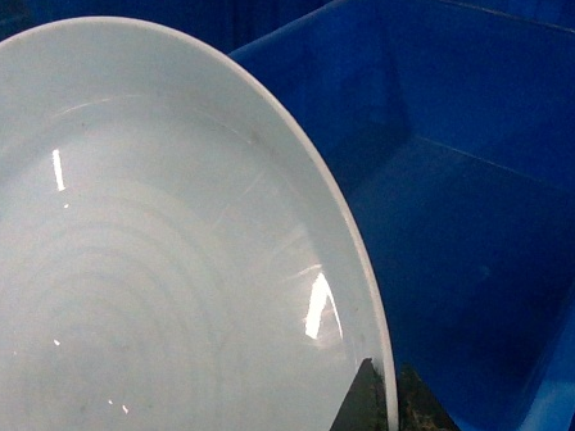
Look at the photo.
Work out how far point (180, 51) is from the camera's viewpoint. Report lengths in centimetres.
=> 11.4 centimetres.
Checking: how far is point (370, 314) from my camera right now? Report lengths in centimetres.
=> 8.7 centimetres.
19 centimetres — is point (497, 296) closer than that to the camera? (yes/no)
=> No.
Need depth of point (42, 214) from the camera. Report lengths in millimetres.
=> 149 millimetres.
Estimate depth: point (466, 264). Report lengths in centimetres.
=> 47.0 centimetres.
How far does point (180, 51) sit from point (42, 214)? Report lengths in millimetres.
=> 66 millimetres.
